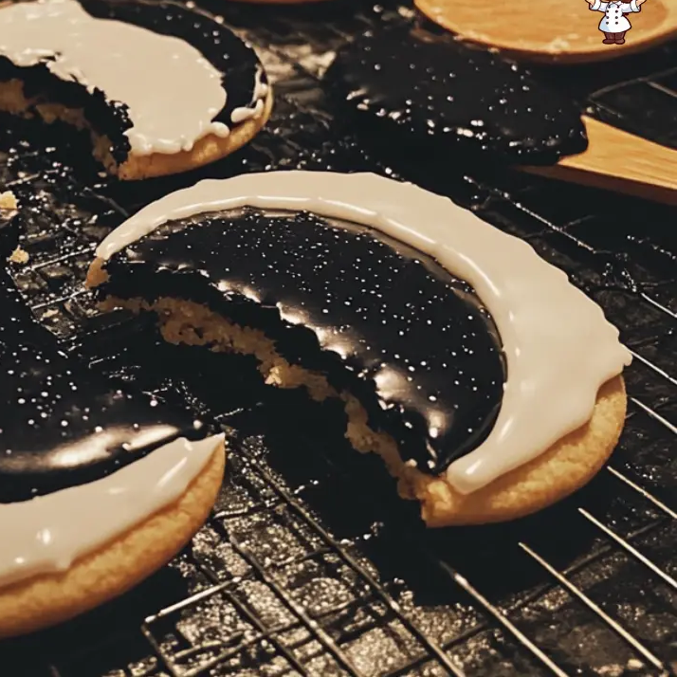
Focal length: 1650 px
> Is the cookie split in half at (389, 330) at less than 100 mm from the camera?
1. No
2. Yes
1.
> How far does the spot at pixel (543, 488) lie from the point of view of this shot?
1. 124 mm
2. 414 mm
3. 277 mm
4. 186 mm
3.
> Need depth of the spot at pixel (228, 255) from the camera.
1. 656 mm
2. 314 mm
2.
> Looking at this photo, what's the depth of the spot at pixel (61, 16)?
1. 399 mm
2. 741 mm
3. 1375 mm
1.
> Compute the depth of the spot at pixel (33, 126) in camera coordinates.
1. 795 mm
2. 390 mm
2.
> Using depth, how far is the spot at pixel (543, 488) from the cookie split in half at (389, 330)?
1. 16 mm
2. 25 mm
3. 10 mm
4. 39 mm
4.
